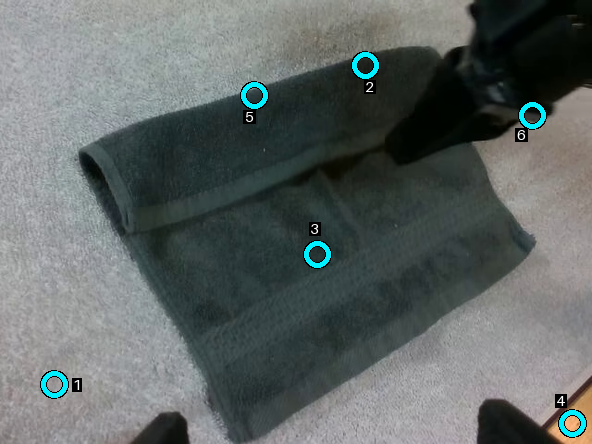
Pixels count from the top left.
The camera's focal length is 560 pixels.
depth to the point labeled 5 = 14 inches.
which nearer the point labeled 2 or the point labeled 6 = The point labeled 6.
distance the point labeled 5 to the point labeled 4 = 12 inches.
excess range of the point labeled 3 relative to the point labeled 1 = 3 inches.
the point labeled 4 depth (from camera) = 16 inches.
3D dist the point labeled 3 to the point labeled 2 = 6 inches.
